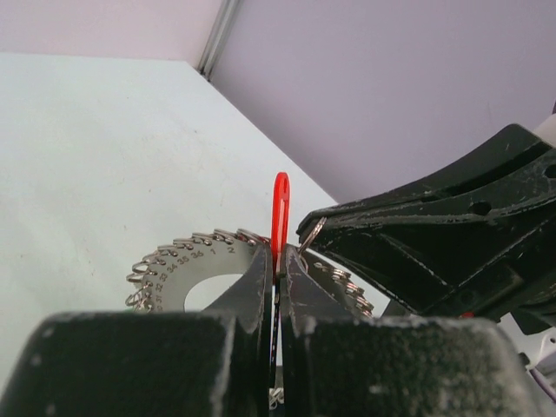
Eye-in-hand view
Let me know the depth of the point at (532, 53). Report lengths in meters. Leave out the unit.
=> 0.546
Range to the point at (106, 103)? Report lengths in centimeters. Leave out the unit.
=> 57.3
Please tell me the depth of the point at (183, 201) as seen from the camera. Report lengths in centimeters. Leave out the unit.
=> 50.6
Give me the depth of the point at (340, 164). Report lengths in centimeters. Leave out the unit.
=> 78.6
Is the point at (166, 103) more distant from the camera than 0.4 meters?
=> Yes
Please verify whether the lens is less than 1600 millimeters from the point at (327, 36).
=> Yes
